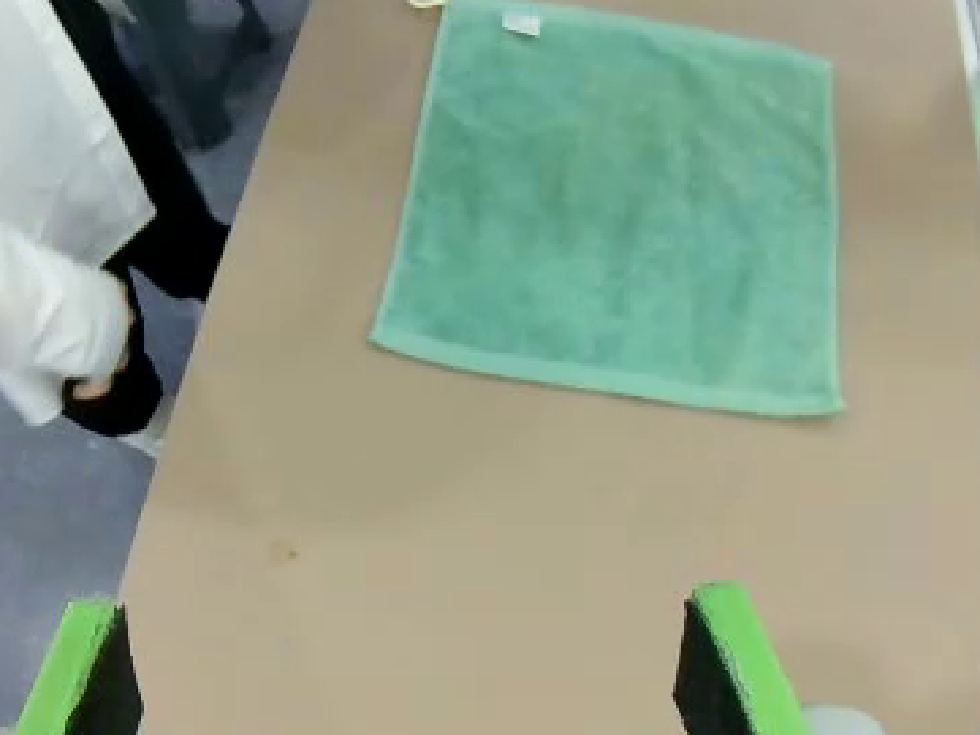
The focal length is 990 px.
1. Looking at the green towel located at x=617, y=229, how wide is it in metres? Answer in a sentence.
It measures about 0.334 metres.
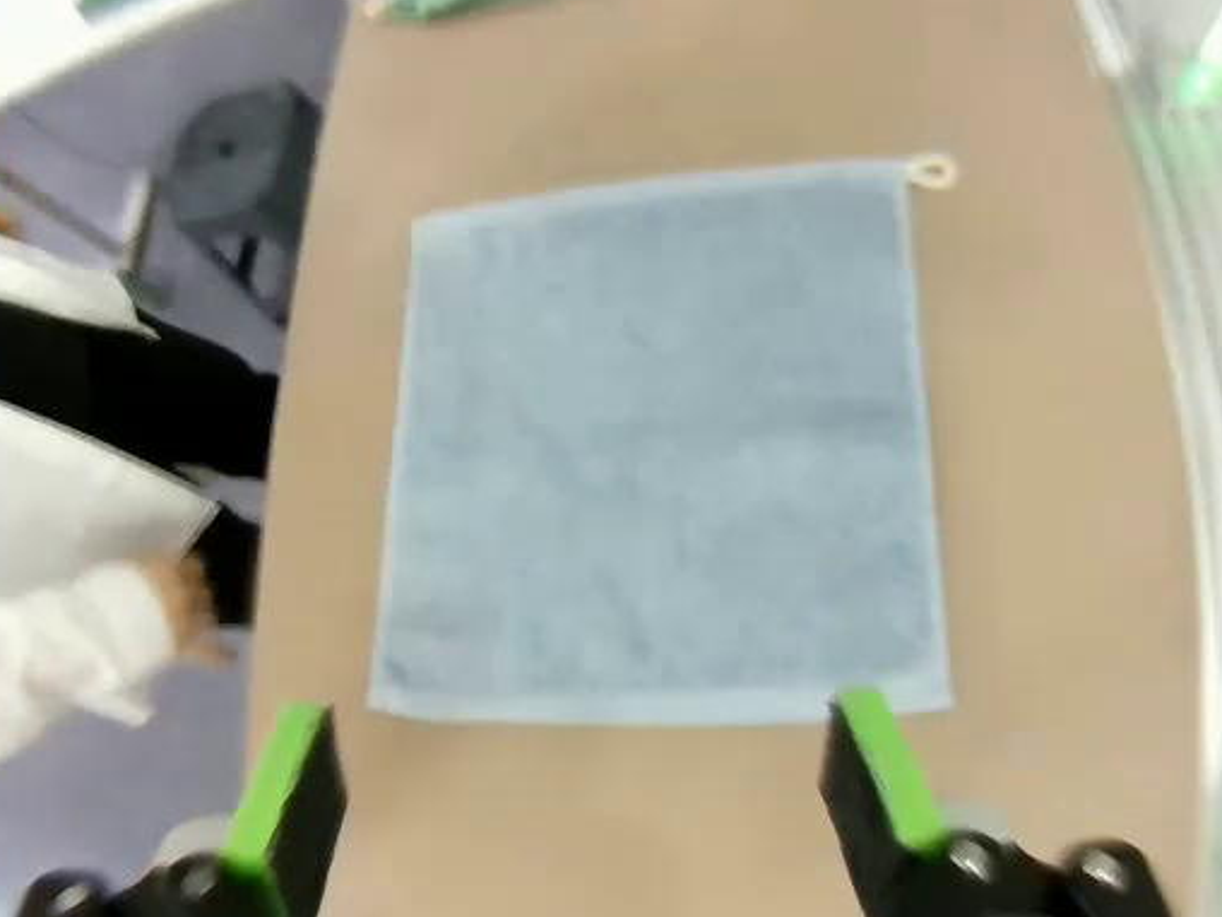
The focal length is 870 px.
2. Looking at the pale blue-grey towel located at x=662, y=516, how wide is it in metres? Answer in a sentence.
It measures about 0.333 metres.
